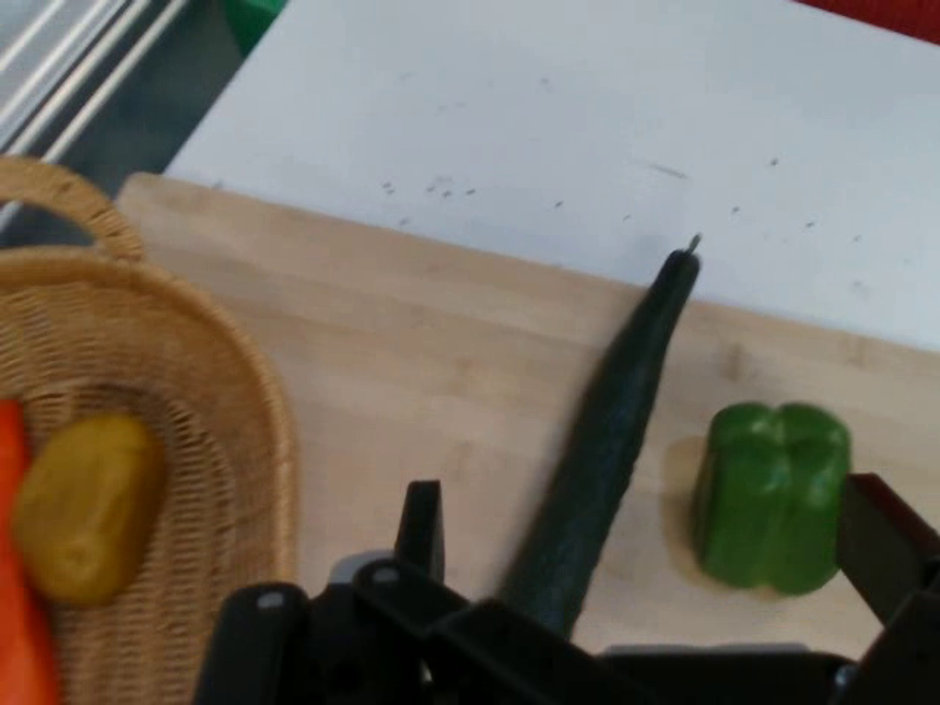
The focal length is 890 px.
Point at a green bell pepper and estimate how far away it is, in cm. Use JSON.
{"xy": [770, 497], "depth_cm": 38.5}
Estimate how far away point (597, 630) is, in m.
0.43
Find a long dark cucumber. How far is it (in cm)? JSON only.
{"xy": [611, 426], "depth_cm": 44.3}
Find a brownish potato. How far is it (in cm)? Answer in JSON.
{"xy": [90, 508], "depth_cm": 41.1}
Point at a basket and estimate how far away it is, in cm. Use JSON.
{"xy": [193, 382], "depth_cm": 47.8}
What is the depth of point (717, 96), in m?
0.59
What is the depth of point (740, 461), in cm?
39.0
